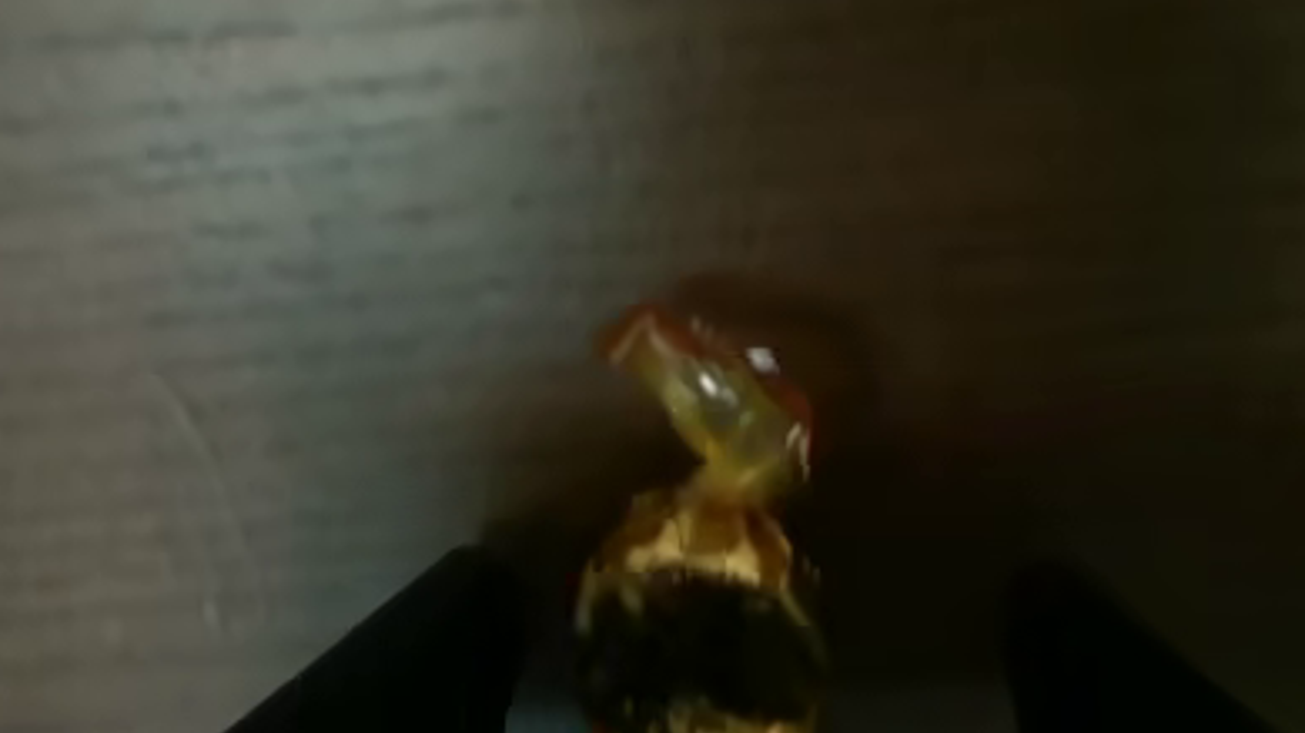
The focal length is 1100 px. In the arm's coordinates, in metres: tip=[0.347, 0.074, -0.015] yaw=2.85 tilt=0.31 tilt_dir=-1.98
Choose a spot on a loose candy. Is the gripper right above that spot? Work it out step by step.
Loose candy: at (697, 614)
Spot straight below the gripper: (777, 557)
Error right in the image: about -0.006 m
Error up in the image: about 0.003 m
Image right, in the arm's axes = (cos(yaw), sin(yaw)) = (cos(2.85), sin(2.85)) = (-0.958, 0.287)
Image up, in the arm's axes = (-sin(yaw), cos(yaw)) = (-0.287, -0.958)
Move = error right * image right + error up * image up = -0.006 * (-0.958, 0.287) + 0.003 * (-0.287, -0.958) = (0.005, -0.005) m
New position = tip + move = (0.347, 0.074) + (0.005, -0.005) = (0.352, 0.069) m
Distance to move = sqrt(0.005^2 + (-0.005)^2) = 0.007 m
Lined up (within 0.02 m)? 0.007 < 0.02, so yes
